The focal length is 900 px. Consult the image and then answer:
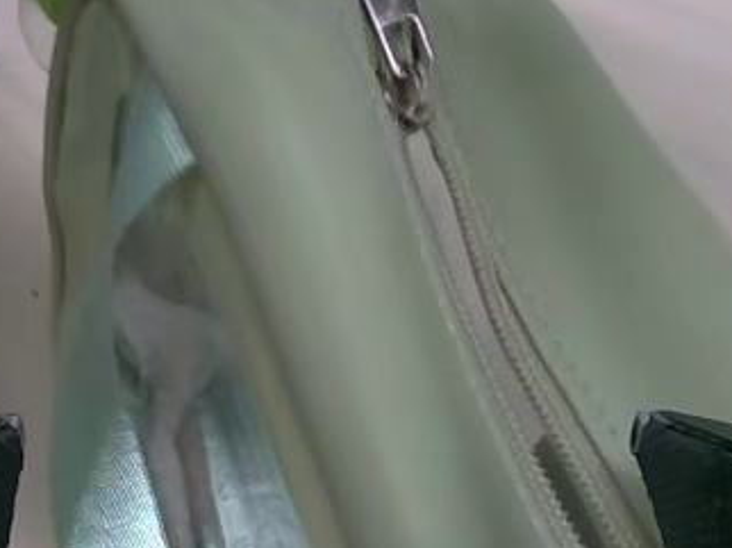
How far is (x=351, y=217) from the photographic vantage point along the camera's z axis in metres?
0.106

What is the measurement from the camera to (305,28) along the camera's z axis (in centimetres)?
12.4

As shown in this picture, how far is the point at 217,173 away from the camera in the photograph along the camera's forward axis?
107mm

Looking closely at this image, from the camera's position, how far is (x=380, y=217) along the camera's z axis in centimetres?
10.8

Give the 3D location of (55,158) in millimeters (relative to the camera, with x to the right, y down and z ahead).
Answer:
(-59, -22, 167)

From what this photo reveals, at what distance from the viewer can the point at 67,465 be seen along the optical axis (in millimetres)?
163

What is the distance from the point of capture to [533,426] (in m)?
0.112

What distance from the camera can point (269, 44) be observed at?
119 millimetres

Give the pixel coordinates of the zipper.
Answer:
[508, 367]

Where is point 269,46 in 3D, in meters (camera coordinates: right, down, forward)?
(-0.013, -0.029, 0.119)

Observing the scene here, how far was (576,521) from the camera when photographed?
107mm
